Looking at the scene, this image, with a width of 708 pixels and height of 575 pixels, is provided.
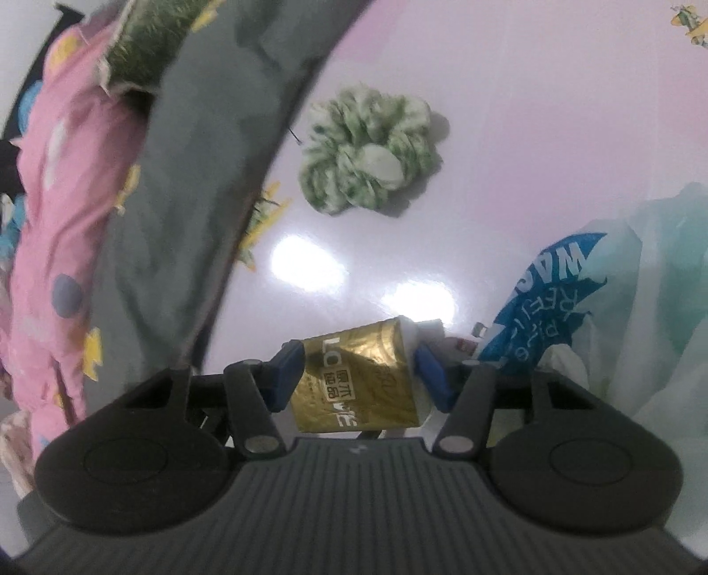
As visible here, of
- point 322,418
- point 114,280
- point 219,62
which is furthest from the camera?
point 114,280

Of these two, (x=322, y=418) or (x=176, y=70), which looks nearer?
(x=322, y=418)

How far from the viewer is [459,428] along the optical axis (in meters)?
0.062

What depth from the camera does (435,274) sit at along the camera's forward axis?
0.192 metres

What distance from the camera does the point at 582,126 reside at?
15.8 cm

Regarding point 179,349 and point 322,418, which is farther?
point 179,349

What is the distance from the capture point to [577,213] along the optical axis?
158 mm

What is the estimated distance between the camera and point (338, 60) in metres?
0.234

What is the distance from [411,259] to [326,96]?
0.484 feet

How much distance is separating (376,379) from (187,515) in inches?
3.75

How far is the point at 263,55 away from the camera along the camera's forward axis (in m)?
0.217

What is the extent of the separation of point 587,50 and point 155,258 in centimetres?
38.0

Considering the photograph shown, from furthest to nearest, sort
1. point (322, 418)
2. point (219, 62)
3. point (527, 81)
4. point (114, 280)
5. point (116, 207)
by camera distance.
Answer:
1. point (116, 207)
2. point (114, 280)
3. point (219, 62)
4. point (527, 81)
5. point (322, 418)

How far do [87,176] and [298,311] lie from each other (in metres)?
0.299

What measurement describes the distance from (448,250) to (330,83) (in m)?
0.165

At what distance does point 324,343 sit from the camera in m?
0.134

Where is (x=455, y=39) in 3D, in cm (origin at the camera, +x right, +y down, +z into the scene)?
(7.5, -17.9, 20.1)

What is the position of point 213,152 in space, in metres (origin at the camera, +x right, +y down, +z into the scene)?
(-0.113, -0.091, 0.226)

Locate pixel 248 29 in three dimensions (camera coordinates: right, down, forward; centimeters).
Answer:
(-9.4, -20.4, 21.1)

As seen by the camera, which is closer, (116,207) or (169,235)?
(169,235)

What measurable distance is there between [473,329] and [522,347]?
44mm

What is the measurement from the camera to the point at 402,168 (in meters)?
0.183

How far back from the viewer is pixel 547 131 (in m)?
0.169
